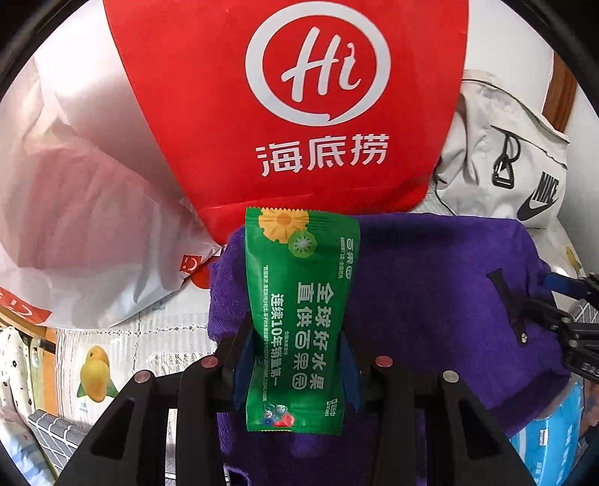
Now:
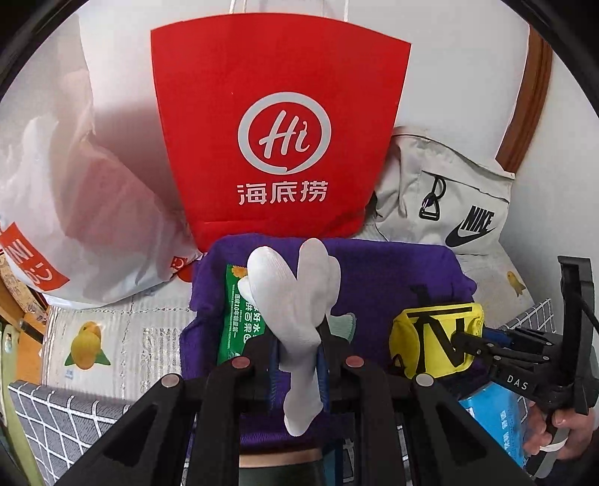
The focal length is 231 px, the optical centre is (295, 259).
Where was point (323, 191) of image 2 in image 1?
[382, 149]
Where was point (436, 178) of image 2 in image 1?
[507, 135]
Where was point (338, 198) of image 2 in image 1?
[403, 159]
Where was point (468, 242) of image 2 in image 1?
[537, 215]
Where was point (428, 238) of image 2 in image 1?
[501, 211]
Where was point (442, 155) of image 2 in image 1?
[510, 107]
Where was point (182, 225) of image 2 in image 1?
[189, 214]
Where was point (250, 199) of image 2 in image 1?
[277, 167]
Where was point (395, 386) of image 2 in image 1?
on the gripper
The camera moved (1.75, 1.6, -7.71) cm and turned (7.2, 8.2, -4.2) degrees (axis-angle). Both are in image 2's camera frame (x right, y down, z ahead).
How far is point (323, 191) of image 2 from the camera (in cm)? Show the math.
Same point in image 1: (382, 149)
Lens distortion: too large to triangulate
Depth by eye ~ 24.4 cm
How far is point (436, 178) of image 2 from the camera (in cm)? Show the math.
Same point in image 1: (507, 135)
Lens distortion: too large to triangulate
Depth by eye ~ 25.9 cm
